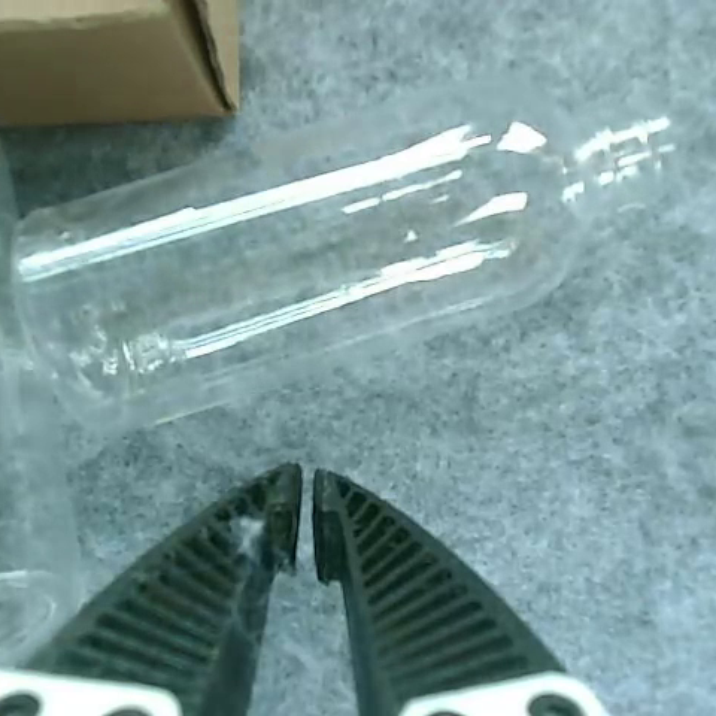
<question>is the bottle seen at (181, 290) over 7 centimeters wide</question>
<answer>No</answer>
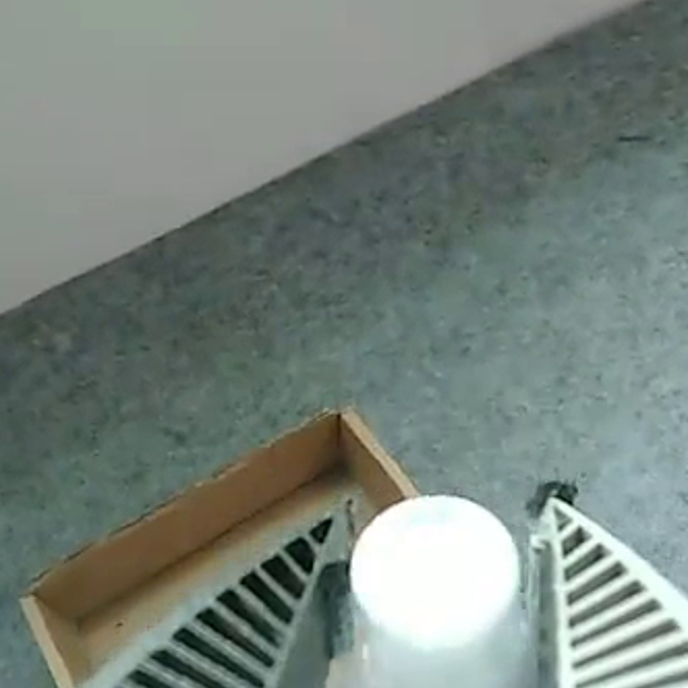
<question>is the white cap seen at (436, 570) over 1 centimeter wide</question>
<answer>Yes</answer>
